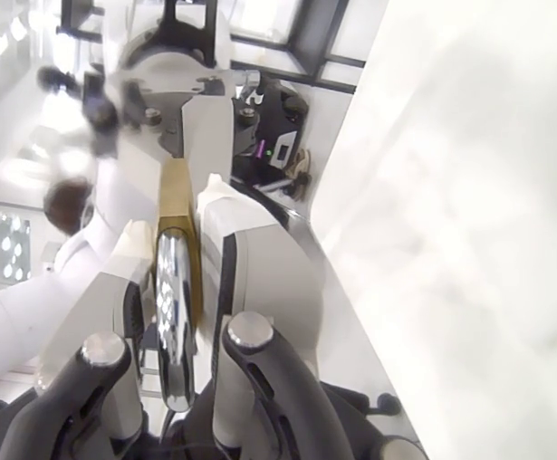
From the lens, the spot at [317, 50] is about 1239 millimeters away.
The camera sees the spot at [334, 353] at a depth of 1731 millimeters.
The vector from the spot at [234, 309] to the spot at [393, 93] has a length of 396 millimeters.
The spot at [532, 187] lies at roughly 281 millimeters from the camera.
